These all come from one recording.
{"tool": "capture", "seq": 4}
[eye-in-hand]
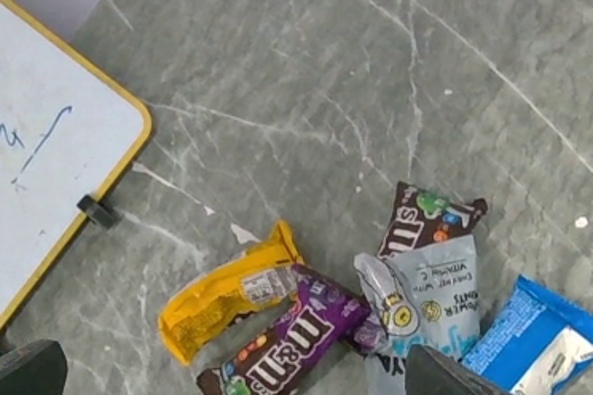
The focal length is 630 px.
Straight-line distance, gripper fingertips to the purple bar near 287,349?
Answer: 24.5 cm.
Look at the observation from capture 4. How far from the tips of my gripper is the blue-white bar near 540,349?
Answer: 25.1 cm.
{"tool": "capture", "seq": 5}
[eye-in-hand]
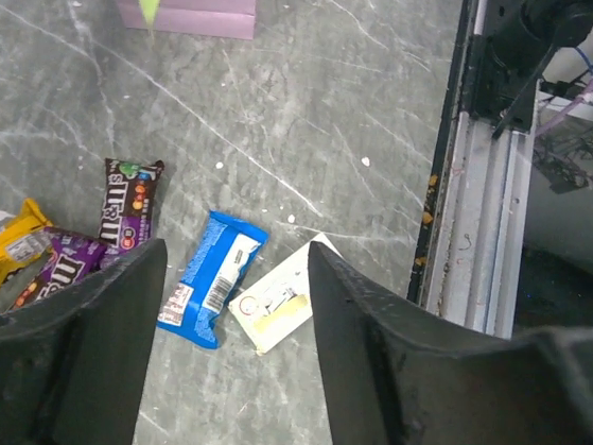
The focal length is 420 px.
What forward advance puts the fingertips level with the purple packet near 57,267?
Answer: 10.8 cm.
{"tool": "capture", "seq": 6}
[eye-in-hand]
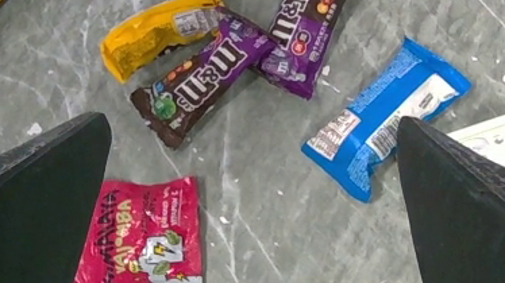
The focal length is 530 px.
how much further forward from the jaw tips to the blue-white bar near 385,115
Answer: 14.0 cm.
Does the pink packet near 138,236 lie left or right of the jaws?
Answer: Left.
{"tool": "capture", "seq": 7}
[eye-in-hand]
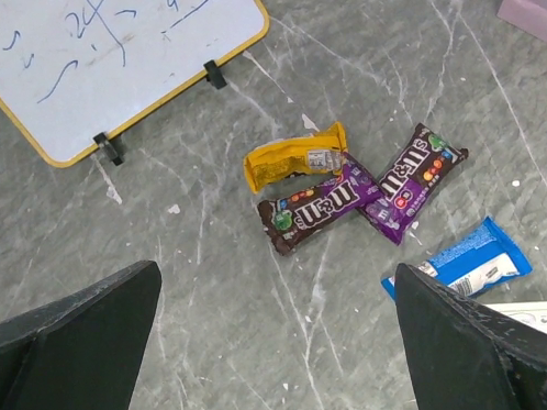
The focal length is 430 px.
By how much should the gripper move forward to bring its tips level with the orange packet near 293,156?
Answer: 24.8 cm.
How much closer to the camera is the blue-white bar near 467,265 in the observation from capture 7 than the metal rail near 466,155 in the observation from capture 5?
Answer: 6.9 cm.
